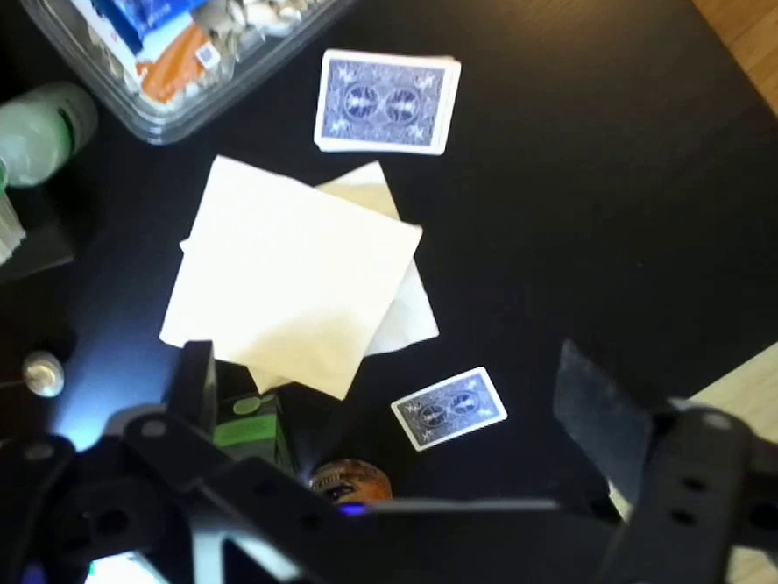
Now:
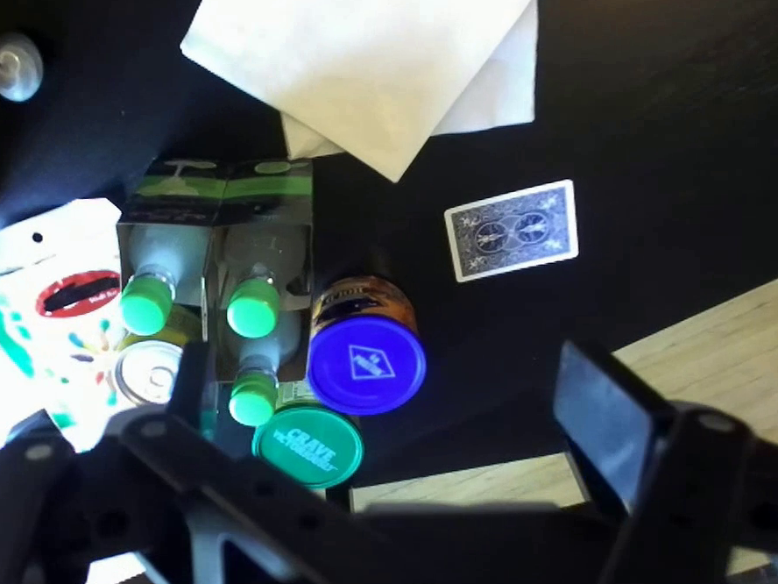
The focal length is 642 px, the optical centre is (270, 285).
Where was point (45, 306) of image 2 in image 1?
hidden
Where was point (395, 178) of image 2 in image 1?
[341, 396]
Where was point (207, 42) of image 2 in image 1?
[177, 330]
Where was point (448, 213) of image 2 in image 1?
[393, 405]
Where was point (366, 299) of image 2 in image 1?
[342, 486]
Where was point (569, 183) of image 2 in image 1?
[481, 369]
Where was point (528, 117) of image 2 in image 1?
[434, 332]
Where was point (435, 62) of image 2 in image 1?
[350, 312]
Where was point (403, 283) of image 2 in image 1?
[373, 459]
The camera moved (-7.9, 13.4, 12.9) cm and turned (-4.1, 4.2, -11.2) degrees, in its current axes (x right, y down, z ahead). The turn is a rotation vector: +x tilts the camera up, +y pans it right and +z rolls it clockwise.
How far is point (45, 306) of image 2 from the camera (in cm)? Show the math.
In image 1: hidden, so can't triangulate
Depth: about 50.9 cm
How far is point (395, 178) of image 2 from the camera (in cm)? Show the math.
In image 1: (341, 396)
Lens distortion: small
Corrected for the turn = (341, 396) rotated by (4.1, -4.2, 11.2) degrees = (275, 356)
Disparity in y = 356 - 178 = 178 px
Pixels from centre = 356 - 285 = 71 px
Depth = (focal length * move down - pixels from centre * move ahead) / disparity = (642 * 13.4 - 71 * 12.9) / 178 = (8602.8 - 915.9) / 178 = 7686.9 / 178 = 43.2 cm
